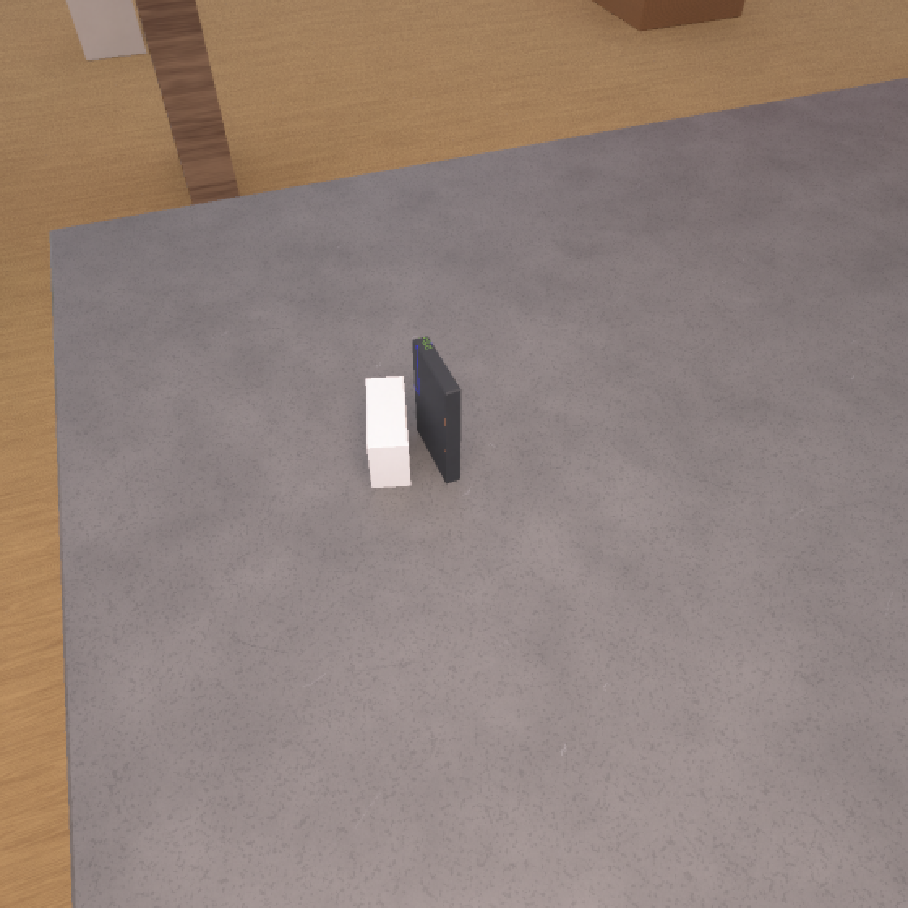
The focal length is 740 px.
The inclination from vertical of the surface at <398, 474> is 0 deg.
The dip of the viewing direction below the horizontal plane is 48 deg.
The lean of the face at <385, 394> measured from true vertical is 90 deg.
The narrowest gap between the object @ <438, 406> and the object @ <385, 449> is 6 millimeters.
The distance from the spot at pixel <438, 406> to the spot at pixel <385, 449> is 36 millimeters.
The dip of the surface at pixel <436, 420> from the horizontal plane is 90 deg.
